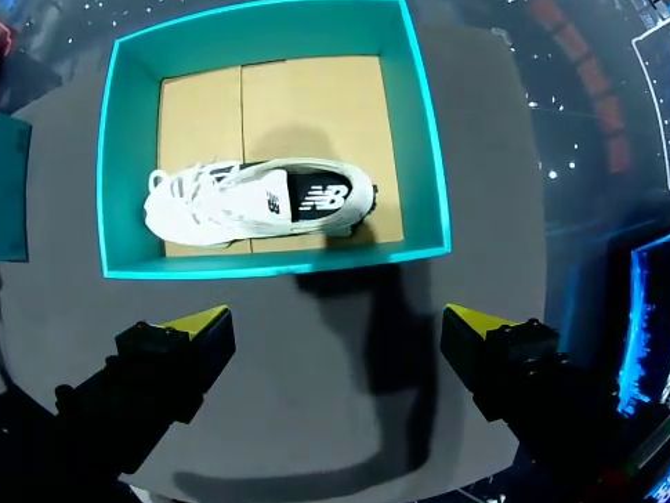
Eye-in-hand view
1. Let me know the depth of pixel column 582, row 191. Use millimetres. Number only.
427
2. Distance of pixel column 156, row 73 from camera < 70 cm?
yep
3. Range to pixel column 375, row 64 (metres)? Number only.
0.372
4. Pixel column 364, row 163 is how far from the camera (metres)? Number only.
0.390
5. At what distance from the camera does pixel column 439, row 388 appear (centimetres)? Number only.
43.7
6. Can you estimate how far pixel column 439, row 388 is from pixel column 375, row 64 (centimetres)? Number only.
53.3
